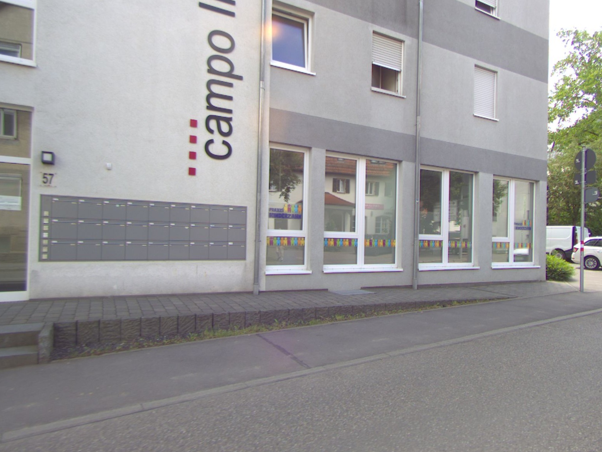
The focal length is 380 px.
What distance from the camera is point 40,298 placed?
5.91 metres

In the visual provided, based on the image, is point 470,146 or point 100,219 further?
point 470,146

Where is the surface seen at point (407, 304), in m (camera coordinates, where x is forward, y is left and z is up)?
(7.67, -2.13, -1.50)

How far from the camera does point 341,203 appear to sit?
434 inches

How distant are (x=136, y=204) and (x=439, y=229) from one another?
7753 mm

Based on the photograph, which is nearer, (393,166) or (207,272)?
(207,272)

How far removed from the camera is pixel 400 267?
31.6ft

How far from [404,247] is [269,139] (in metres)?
4.34

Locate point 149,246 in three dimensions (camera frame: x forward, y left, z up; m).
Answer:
(6.73, 2.72, -0.34)

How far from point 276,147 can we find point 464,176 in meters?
6.52

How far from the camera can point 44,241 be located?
595 cm

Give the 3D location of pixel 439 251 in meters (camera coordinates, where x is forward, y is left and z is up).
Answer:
(10.54, -3.77, -0.67)

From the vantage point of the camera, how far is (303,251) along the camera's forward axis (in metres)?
8.44

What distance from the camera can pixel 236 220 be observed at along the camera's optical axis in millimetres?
7522

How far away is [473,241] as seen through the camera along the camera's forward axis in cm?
1105

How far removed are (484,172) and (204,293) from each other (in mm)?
8644

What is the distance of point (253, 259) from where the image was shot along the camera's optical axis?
24.9 feet

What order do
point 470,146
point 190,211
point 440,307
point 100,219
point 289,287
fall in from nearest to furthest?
1. point 100,219
2. point 190,211
3. point 440,307
4. point 289,287
5. point 470,146

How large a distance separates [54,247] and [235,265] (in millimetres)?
3104

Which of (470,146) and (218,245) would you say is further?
(470,146)

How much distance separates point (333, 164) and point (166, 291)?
5828 millimetres

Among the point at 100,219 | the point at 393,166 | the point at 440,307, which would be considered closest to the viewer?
the point at 100,219

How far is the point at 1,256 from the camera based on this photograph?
26.7 feet
